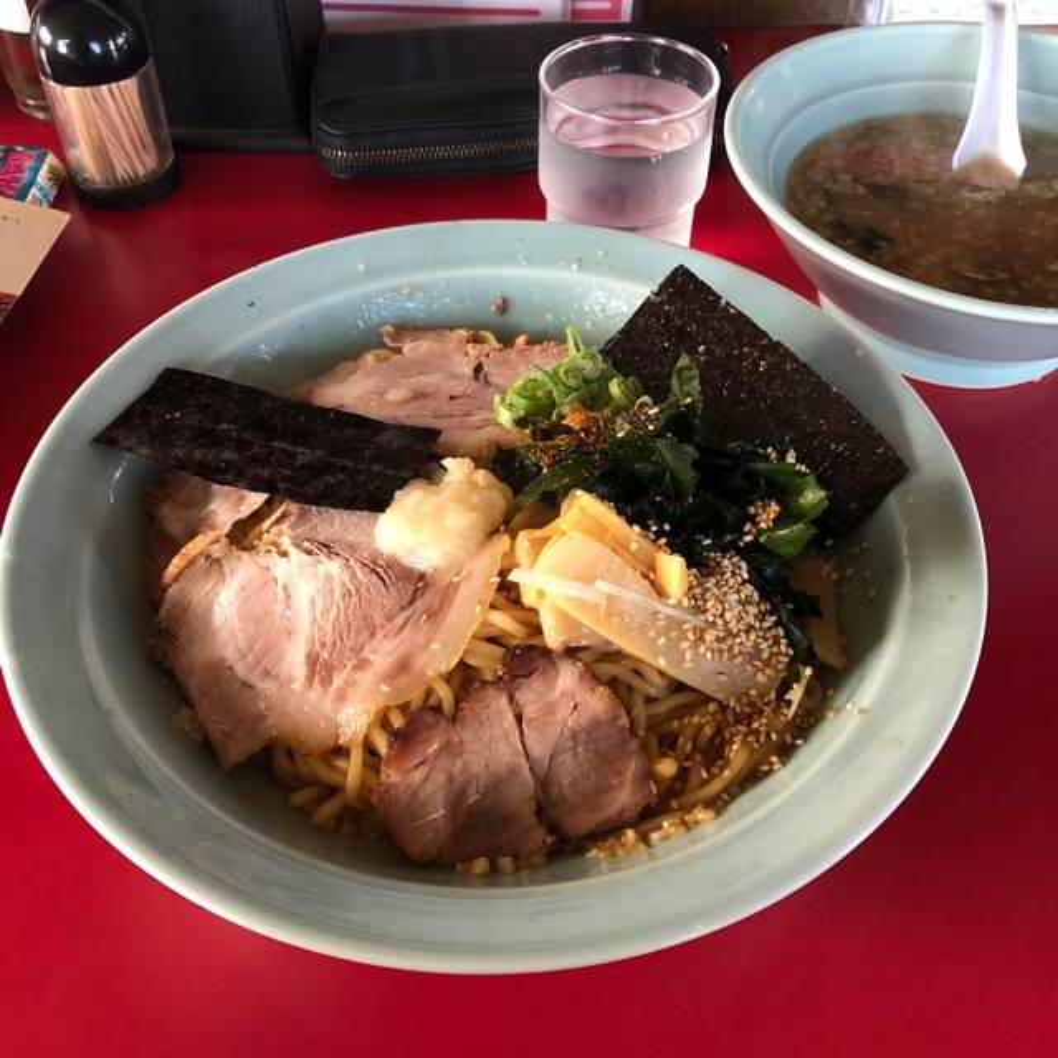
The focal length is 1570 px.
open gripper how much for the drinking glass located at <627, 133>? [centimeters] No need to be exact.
It measures about 7 cm.
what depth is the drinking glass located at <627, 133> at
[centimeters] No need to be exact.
About 58 cm from the camera.
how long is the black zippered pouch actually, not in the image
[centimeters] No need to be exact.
Maybe 17 cm.
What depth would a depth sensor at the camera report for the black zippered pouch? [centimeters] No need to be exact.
Estimated at 64 cm.
